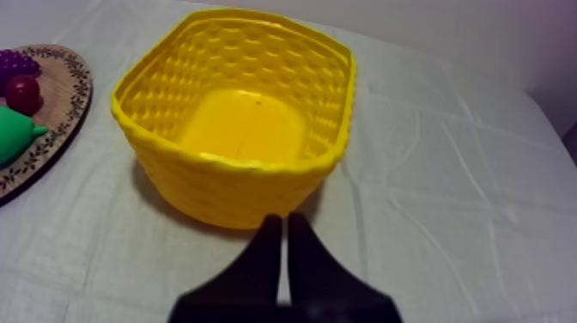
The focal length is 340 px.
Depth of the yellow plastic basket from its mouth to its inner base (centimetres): 10.3
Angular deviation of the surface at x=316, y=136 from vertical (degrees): 17
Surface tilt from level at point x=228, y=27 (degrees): 85
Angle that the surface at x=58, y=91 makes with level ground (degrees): 13
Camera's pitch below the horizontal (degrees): 47
